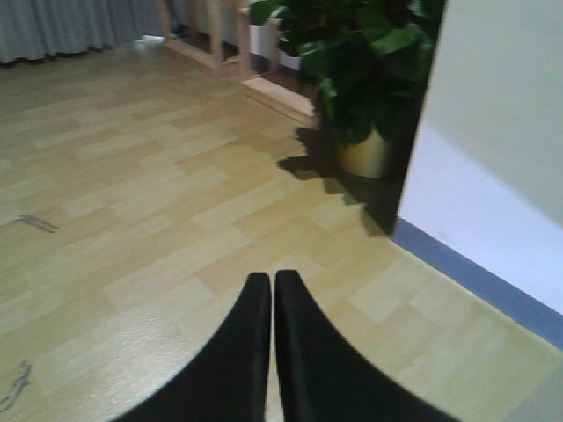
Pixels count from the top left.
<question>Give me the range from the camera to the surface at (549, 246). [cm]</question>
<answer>111.1 cm, roughly.</answer>
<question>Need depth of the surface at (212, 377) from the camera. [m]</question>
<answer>0.070 m from the camera.</answer>
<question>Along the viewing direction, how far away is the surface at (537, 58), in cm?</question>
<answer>97.3 cm from the camera.</answer>
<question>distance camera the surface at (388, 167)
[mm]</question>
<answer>1830 mm, roughly.</answer>
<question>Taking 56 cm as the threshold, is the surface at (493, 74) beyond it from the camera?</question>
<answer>yep</answer>
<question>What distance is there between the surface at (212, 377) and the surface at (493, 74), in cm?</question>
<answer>It comes to 117.8 cm.</answer>
